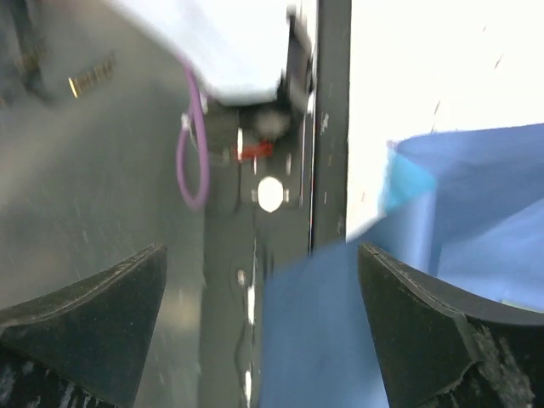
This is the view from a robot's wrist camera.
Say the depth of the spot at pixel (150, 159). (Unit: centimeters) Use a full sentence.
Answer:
From where the picture was taken, the spot at pixel (150, 159) is about 42.2 cm away.
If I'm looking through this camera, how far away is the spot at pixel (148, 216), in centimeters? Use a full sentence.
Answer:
Relative to the camera, the spot at pixel (148, 216) sits at a depth of 41.6 cm.
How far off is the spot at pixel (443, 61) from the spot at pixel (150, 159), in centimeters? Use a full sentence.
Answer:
The real-world distance between the spot at pixel (150, 159) and the spot at pixel (443, 61) is approximately 36.1 cm.
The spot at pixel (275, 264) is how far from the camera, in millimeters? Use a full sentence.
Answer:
The distance from the camera to the spot at pixel (275, 264) is 380 mm.
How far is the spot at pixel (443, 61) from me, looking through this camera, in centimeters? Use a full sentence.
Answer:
The spot at pixel (443, 61) has a depth from the camera of 36.1 cm.
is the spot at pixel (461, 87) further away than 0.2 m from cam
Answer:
yes
